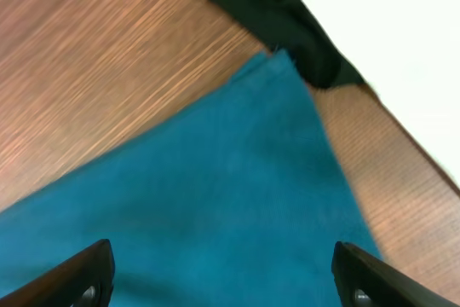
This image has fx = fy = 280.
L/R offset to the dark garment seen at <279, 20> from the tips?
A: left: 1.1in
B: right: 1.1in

B: right: 1.1in

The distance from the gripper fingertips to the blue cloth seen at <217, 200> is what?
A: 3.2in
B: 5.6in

A: 3.2in

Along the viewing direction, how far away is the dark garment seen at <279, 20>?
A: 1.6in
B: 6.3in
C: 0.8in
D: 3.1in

B: 6.3in

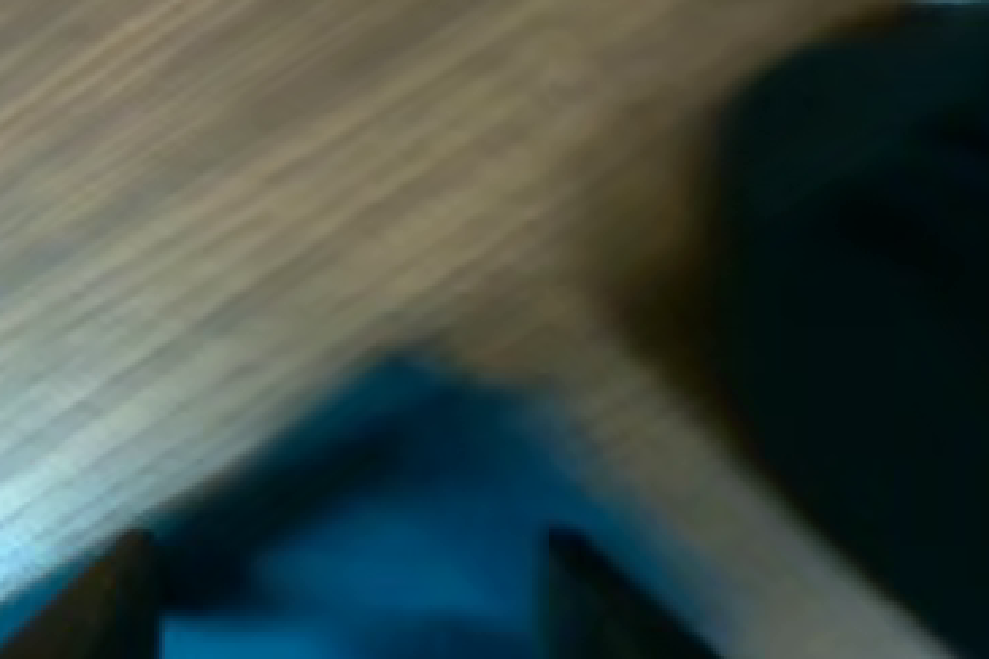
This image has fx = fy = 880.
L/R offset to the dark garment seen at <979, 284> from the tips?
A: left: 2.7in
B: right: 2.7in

B: right: 2.7in

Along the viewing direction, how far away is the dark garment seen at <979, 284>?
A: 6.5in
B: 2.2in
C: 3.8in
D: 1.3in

C: 3.8in

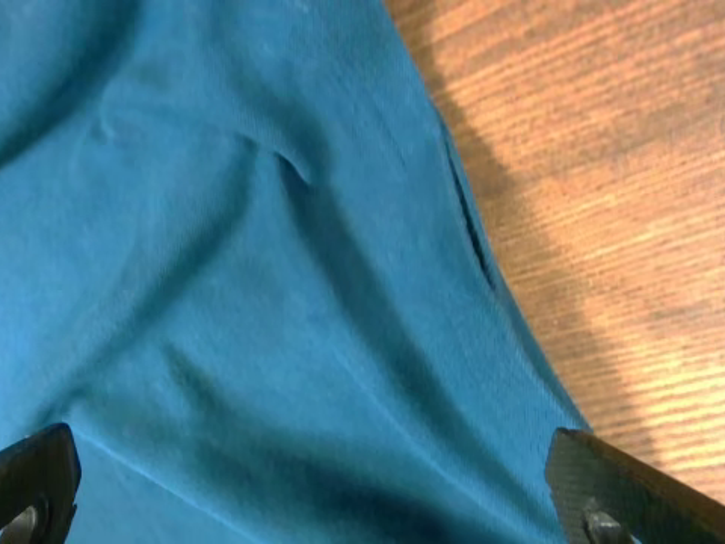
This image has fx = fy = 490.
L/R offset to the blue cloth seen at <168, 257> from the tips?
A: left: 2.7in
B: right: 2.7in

A: left: 2.7in

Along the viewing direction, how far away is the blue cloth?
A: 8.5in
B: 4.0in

A: 8.5in

